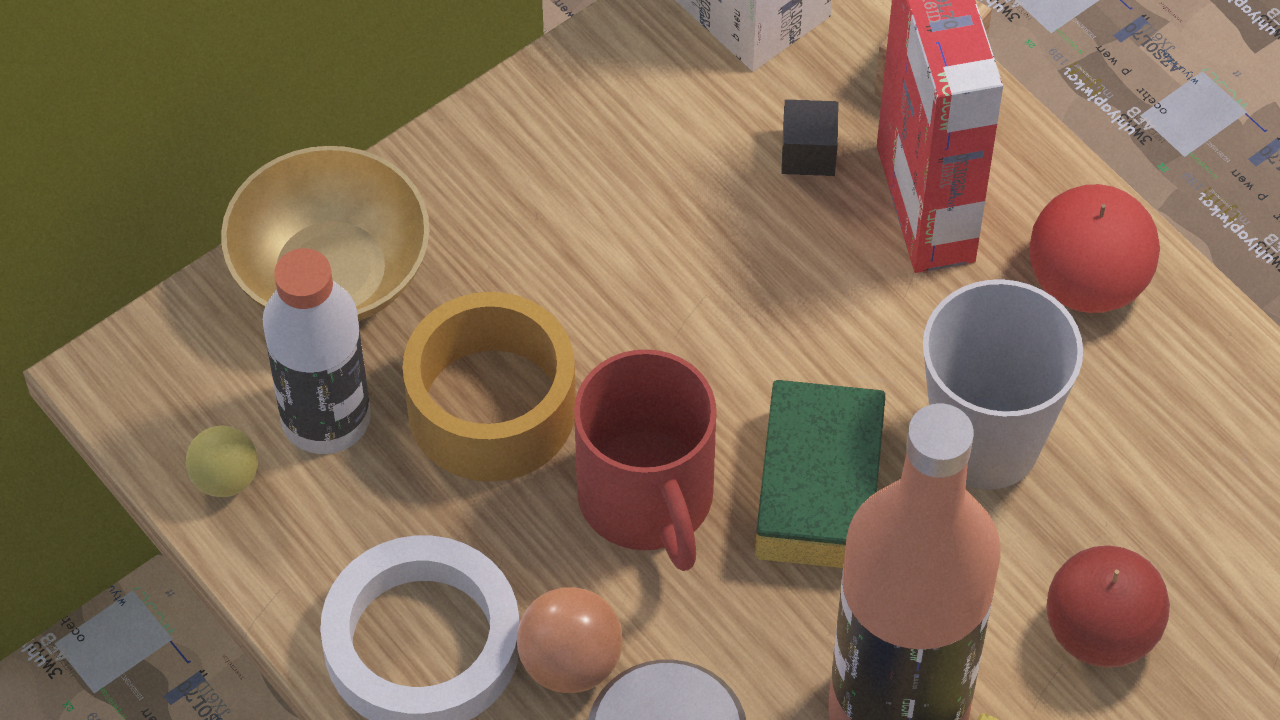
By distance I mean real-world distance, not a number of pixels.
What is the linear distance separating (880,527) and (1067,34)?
5.086ft

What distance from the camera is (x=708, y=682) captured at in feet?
5.879

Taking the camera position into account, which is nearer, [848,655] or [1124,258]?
[848,655]

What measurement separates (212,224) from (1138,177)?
0.918 m

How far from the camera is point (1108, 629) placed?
179.0cm

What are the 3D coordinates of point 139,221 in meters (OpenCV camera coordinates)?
(-0.364, -0.101, 2.457)

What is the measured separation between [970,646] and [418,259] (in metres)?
0.419

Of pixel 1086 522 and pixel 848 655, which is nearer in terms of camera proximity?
pixel 848 655

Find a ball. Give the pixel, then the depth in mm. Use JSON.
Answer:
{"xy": [221, 461], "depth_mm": 1858}

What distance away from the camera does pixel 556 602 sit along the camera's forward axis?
179.5cm

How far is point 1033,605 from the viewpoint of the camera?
1854 millimetres

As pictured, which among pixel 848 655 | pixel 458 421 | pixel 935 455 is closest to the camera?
pixel 935 455

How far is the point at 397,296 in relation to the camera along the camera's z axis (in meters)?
1.917

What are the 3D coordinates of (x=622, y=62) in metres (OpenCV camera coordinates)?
(-0.011, -0.180, 2.043)

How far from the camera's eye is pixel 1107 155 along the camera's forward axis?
9.974 ft

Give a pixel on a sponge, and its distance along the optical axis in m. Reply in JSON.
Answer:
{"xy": [817, 469], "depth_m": 1.859}

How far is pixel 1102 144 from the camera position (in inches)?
119.94

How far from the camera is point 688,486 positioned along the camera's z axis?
1.826 m

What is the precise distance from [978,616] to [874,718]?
0.112 m
